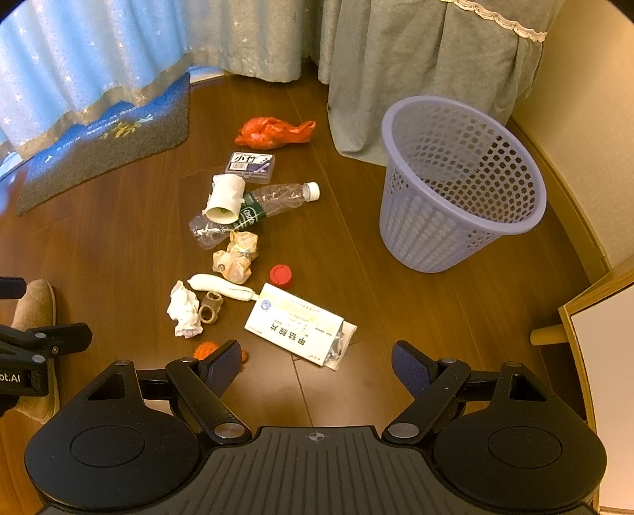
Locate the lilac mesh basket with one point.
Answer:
(456, 182)

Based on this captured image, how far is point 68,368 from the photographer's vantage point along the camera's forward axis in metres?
0.374

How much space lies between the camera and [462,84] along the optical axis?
0.332 m

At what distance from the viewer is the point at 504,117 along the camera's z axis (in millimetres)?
355

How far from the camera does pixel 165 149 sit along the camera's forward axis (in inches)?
21.93

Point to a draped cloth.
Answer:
[416,60]

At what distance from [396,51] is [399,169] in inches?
10.22

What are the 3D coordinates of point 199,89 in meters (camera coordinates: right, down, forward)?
(-0.265, -0.491, 0.651)

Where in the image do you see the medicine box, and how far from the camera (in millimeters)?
(299, 327), 399 millimeters

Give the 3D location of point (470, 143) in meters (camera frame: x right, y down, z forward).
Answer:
(0.288, -0.208, 0.385)

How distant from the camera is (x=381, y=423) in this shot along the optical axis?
367mm

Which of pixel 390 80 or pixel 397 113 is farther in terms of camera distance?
pixel 390 80

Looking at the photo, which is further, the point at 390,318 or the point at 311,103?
the point at 311,103

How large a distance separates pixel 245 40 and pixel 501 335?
2.730 feet

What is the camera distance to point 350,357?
1.327ft

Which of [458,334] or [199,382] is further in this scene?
[458,334]

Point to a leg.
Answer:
(549, 335)

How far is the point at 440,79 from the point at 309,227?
0.342m

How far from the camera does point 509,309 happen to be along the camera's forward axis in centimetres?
43.7

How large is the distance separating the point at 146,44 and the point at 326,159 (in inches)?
20.85

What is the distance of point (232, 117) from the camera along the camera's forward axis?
1.962ft
